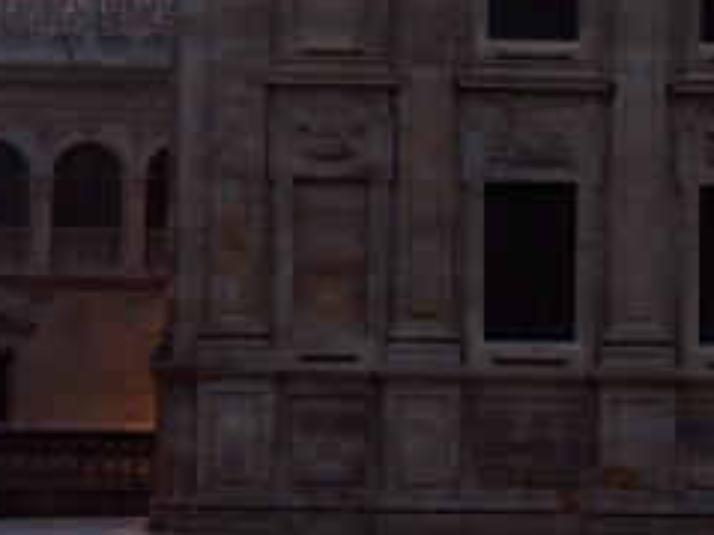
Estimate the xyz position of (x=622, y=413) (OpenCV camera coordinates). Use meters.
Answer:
(3.40, 1.87, 34.19)

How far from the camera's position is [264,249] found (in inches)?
1355

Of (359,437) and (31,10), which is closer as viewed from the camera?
(359,437)

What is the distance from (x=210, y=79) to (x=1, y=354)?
2619cm

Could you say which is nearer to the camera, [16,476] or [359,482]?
[359,482]

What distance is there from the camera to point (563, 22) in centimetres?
3483

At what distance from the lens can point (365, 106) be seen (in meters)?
34.5

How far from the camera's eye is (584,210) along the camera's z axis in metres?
34.5

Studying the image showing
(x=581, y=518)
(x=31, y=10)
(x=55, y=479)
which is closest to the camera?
(x=581, y=518)

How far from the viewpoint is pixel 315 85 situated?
1357 inches

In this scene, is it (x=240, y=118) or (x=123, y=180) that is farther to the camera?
(x=123, y=180)

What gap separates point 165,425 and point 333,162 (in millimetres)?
4009

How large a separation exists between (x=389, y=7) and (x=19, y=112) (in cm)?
2678

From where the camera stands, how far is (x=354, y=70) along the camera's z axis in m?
34.5

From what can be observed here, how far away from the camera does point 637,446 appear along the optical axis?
34.2m

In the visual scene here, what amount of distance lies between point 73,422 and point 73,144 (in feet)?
20.5

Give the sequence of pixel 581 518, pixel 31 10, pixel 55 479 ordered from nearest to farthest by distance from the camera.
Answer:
pixel 581 518 → pixel 55 479 → pixel 31 10

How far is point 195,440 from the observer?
34130 millimetres

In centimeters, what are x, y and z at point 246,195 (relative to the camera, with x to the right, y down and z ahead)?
(-142, -92, 3428)

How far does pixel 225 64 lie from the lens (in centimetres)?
3436

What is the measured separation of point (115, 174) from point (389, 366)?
26920 mm

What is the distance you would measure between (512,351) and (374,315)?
6.00ft

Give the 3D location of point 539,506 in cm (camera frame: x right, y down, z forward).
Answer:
(233, 305, 3412)
